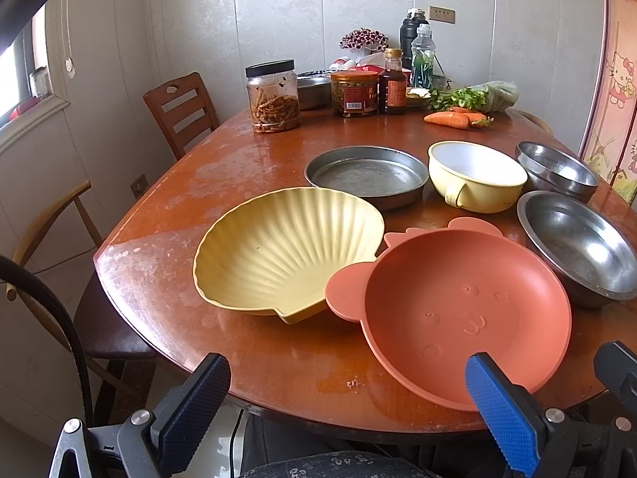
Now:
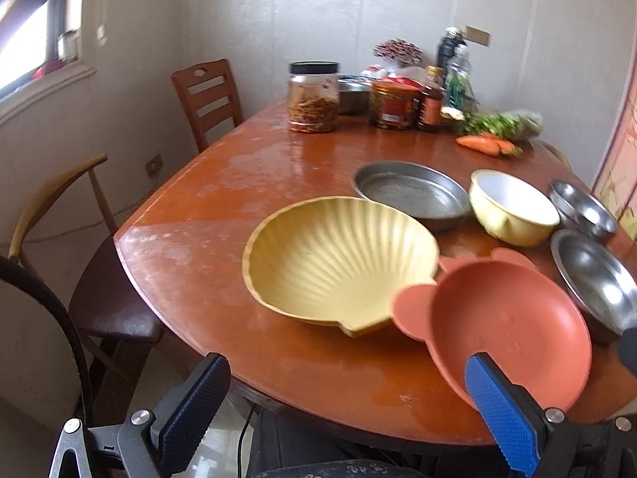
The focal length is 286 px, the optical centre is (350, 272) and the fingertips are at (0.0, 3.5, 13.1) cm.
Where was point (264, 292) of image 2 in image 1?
[211, 289]
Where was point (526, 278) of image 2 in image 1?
[489, 245]
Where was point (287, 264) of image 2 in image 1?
[238, 261]
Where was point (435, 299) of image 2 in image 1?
[372, 276]
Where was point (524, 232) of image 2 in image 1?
[488, 197]
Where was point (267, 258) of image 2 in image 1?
[218, 258]
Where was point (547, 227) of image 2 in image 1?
[511, 188]
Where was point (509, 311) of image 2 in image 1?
[472, 283]
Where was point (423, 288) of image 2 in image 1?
[359, 266]
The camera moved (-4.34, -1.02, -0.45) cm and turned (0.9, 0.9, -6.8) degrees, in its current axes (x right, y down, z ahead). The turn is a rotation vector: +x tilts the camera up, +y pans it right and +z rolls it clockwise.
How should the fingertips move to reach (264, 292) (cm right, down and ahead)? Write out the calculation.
Match in image 1: (211, 289)
Lens distortion: too large to triangulate
Depth by eye ≈ 19.3 cm
Right of the camera ≈ -6.0 cm
Down from the camera ≈ 1.4 cm
From the fingertips = (right, down, depth) - fingertips = (-6.0, 1.4, 19.3) - (0.0, 3.5, 13.1) = (-6.0, -2.1, 6.2) cm
Between the fingers? no
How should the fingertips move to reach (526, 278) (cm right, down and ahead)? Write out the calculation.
Match in image 1: (489, 245)
Lens distortion: too large to triangulate
Depth by eye ≈ 21.5 cm
Right of the camera ≈ 15.3 cm
Down from the camera ≈ 0.5 cm
From the fingertips = (right, down, depth) - fingertips = (15.3, 0.5, 21.5) - (0.0, 3.5, 13.1) = (15.3, -3.0, 8.4) cm
Between the fingers? no
